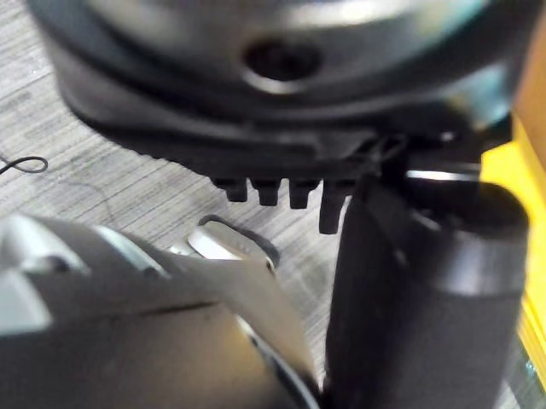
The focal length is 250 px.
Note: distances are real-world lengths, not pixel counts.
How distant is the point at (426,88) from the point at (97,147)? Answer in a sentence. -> The actual distance between the point at (97,147) and the point at (426,88) is close to 0.672 m.
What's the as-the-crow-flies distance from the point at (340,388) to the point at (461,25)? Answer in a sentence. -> From the point at (340,388) to the point at (461,25) it is 0.078 m.
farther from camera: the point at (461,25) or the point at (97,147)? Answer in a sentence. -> Checking the point at (461,25) against the point at (97,147), the farther from the camera turns out to be the point at (97,147).
